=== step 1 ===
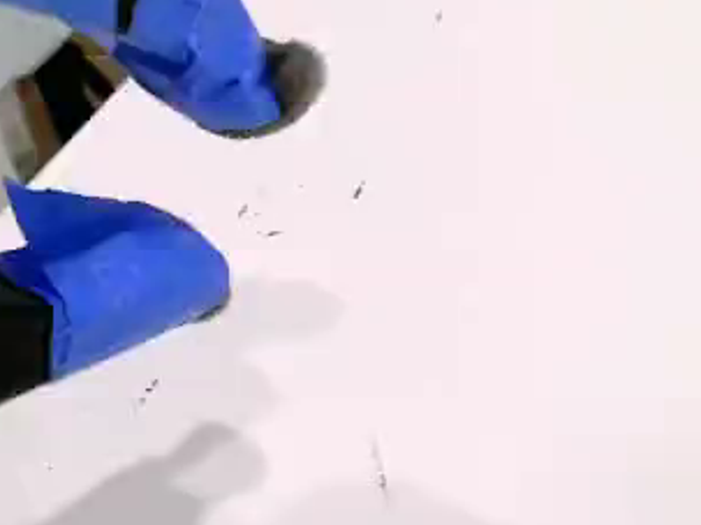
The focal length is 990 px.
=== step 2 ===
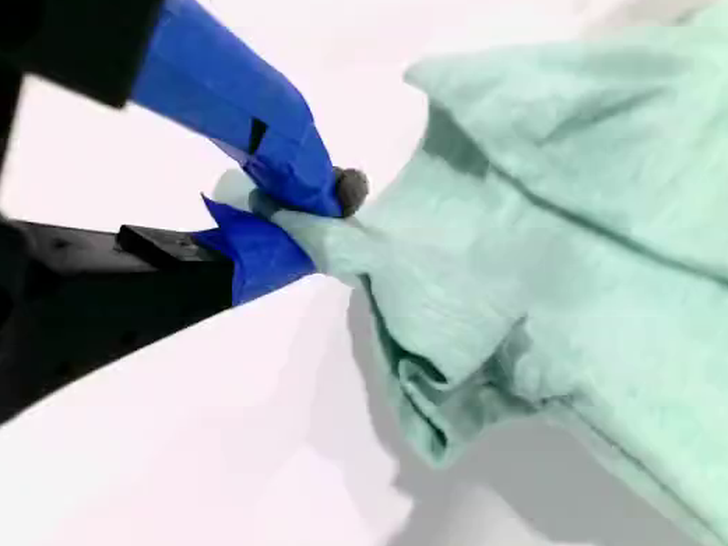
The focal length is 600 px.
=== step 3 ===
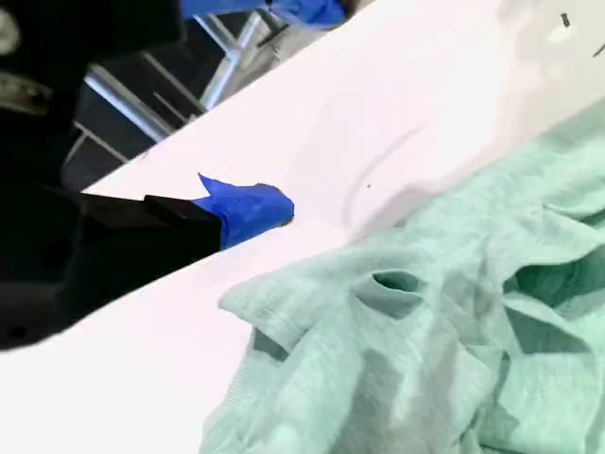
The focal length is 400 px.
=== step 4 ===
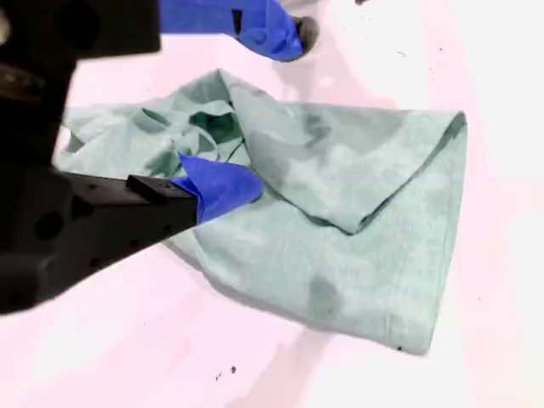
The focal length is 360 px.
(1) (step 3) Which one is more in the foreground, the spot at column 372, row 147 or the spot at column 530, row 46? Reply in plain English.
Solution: The spot at column 530, row 46 is closer to the camera.
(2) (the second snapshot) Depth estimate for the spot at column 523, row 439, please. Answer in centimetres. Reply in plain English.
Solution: The camera is 15.4 centimetres from the spot at column 523, row 439.
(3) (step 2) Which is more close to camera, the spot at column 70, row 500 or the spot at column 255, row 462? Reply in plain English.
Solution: It's the spot at column 255, row 462.
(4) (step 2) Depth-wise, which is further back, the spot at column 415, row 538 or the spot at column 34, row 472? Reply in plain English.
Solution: the spot at column 34, row 472
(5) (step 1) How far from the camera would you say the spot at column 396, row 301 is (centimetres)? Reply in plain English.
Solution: Approximately 18.7 centimetres.
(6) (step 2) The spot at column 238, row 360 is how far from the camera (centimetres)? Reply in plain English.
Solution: It's about 23.0 centimetres away.
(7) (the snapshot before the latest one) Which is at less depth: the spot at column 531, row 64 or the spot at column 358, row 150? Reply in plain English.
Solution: The spot at column 531, row 64, by the look of it.
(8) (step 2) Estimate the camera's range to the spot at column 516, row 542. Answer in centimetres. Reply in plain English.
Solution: About 14.5 centimetres.
